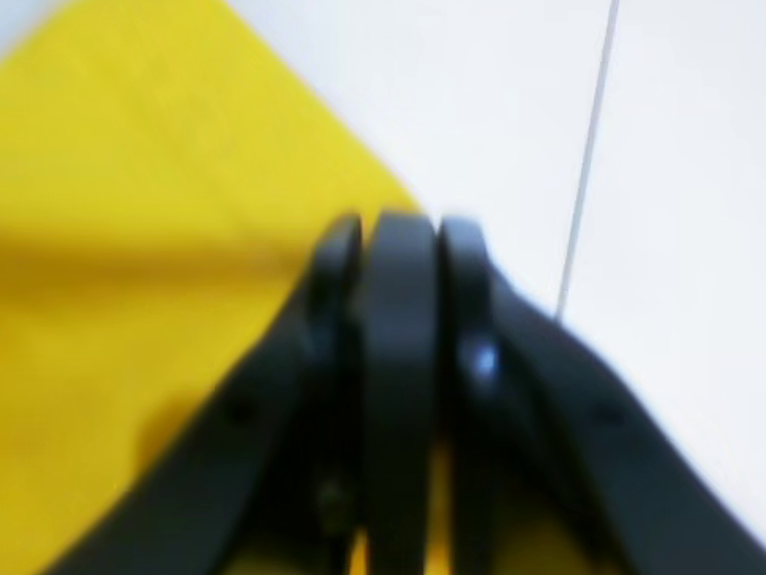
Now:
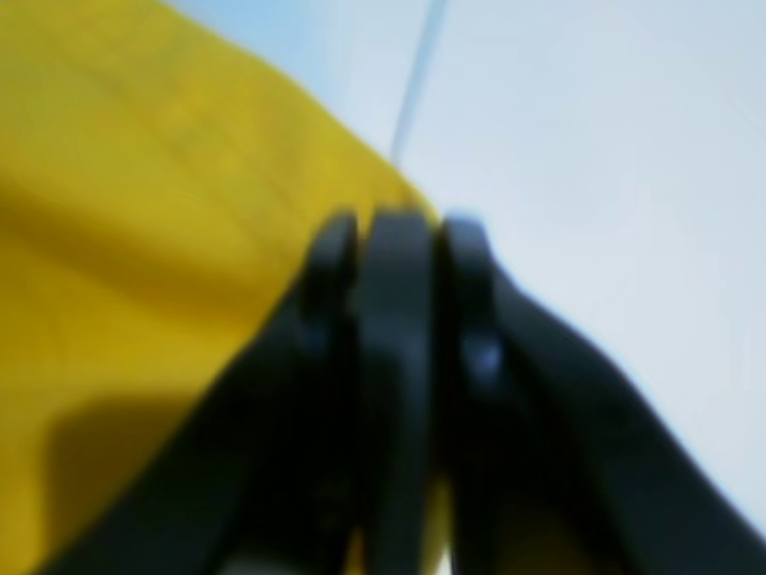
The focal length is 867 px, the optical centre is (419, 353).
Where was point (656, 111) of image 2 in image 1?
out of view
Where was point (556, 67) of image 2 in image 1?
[739, 65]
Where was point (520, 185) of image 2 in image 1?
[710, 197]
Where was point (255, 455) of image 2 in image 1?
on the gripper
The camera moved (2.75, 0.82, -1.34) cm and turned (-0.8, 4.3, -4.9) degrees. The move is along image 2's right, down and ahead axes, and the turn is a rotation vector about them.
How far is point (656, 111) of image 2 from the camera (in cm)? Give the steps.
In image 1: out of view, so can't triangulate
Depth ≈ 20.8 cm
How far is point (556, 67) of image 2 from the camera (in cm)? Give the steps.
In image 1: (739, 65)
Lens distortion: small
Corrected for the turn = (739, 65) rotated by (0.8, -4.3, 4.9) degrees = (691, 84)
Shift in x = 691 - 556 = 135 px
Pixels from centre = 691 - 419 = 272 px
Depth = (focal length × move right - pixels from centre × move ahead) / shift = (867 × 2.75 - 272 × (-1.34)) / 135 = (2384.25 - (-364.48)) / 135 = 2748.73 / 135 = 20.4 cm
